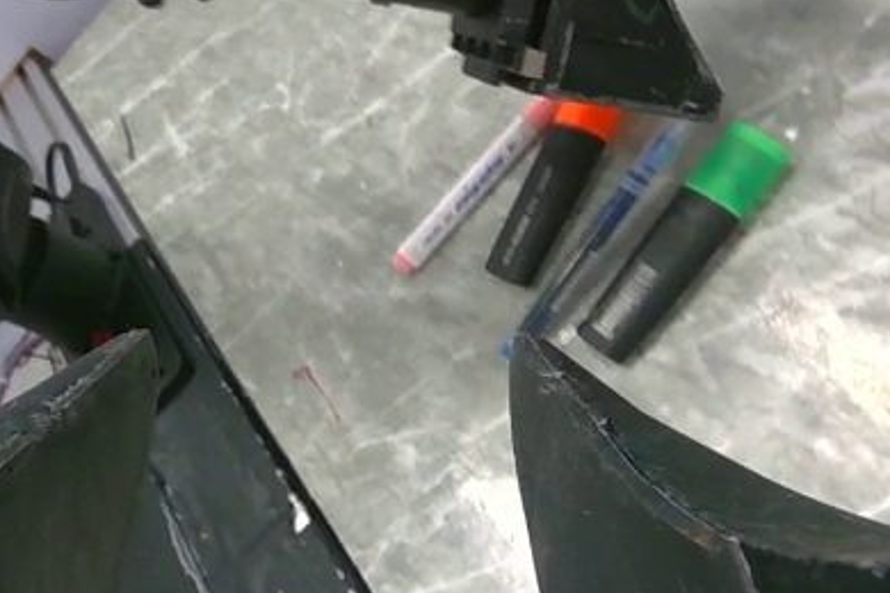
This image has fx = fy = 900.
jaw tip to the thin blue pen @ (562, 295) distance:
0.250 m
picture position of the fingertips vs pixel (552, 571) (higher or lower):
higher
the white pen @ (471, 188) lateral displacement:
0.056 m to the right
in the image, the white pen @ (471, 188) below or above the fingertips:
above
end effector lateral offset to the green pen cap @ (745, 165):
0.152 m to the right
